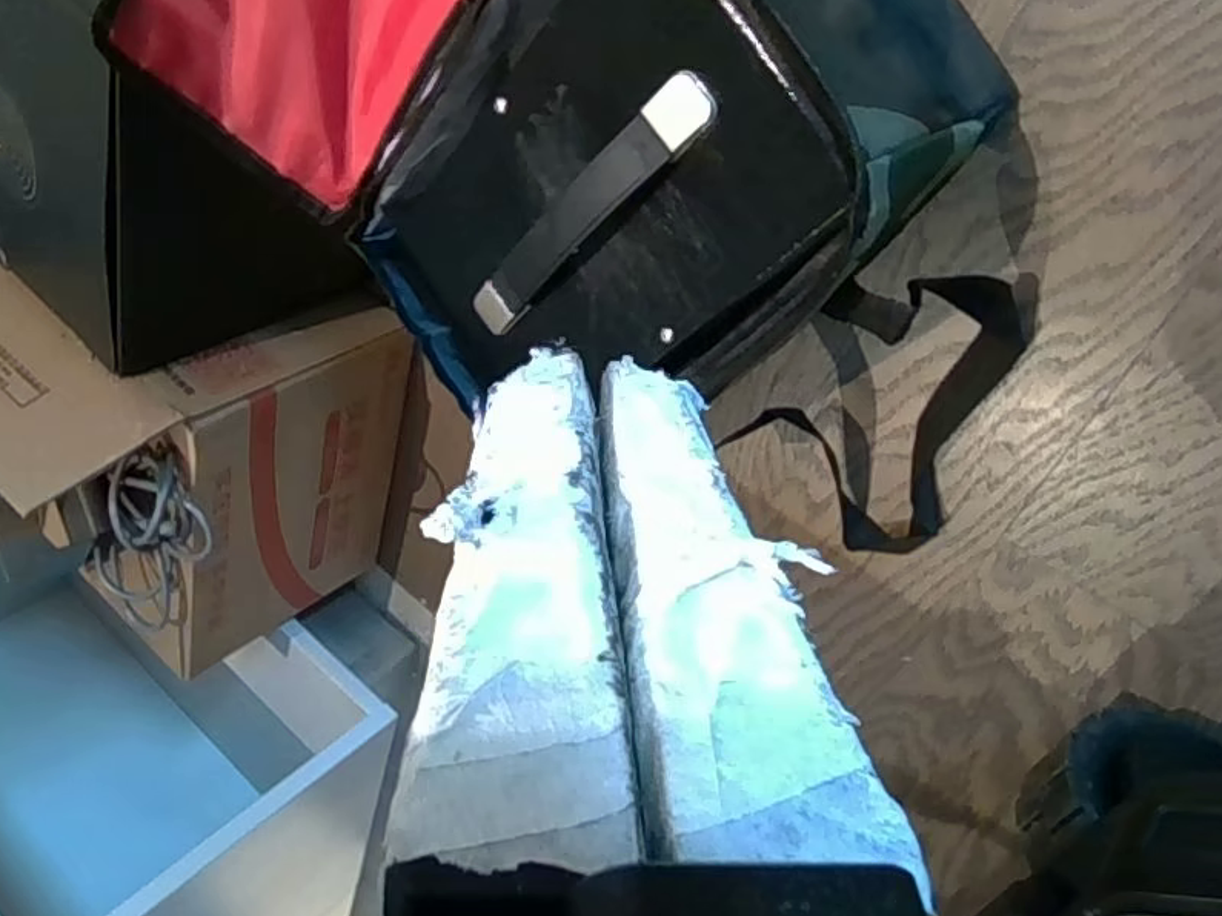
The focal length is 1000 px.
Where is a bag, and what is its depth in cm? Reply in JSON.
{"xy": [621, 103], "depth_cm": 46.5}
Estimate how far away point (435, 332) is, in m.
0.613
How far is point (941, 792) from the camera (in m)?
0.684
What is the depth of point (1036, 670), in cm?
60.2
